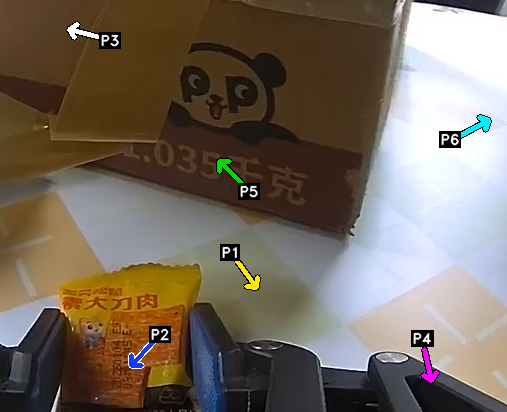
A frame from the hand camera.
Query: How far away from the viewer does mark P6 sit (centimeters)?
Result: 29.1
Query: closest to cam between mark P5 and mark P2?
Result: mark P2
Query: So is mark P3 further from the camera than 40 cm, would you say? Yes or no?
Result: no
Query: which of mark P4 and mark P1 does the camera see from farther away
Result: mark P1
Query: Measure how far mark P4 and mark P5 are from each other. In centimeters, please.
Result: 13.4
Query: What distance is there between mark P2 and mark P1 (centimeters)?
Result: 7.0
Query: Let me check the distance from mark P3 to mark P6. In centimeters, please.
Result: 21.7
